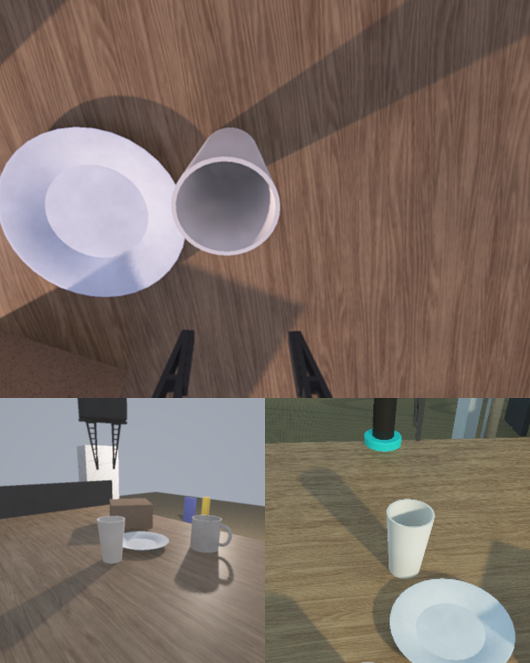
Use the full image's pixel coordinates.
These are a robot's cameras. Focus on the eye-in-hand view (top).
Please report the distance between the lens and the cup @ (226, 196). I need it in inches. 13.9 inches
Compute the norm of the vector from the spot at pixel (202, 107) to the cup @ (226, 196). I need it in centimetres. 7.9 centimetres
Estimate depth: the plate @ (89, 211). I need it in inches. 15.3 inches
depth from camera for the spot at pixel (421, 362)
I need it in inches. 19.2 inches
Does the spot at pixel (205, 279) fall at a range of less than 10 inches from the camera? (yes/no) no
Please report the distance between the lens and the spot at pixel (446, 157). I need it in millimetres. 387 millimetres
